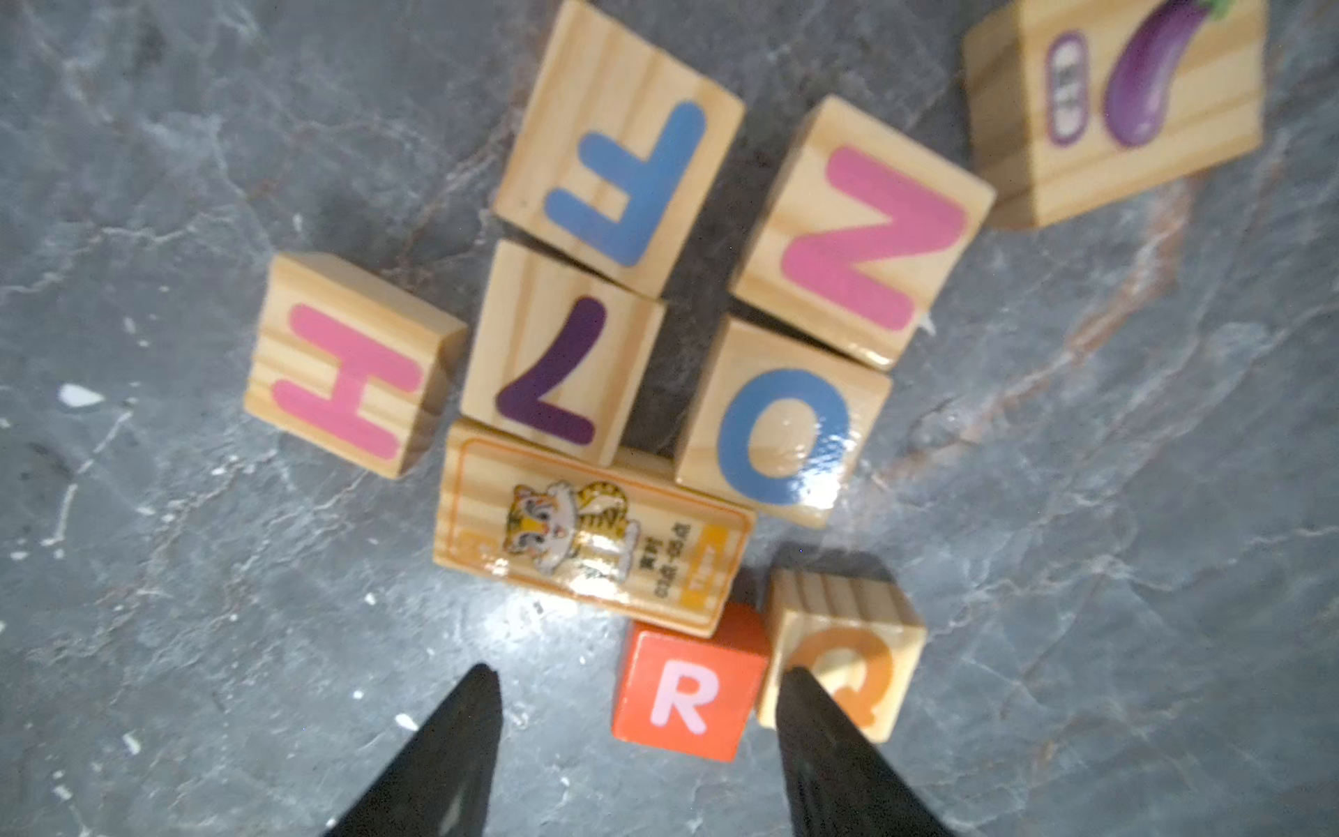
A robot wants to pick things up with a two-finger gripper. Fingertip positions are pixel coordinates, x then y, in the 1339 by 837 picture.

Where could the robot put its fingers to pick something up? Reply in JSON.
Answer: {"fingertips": [[365, 499], [388, 191]]}

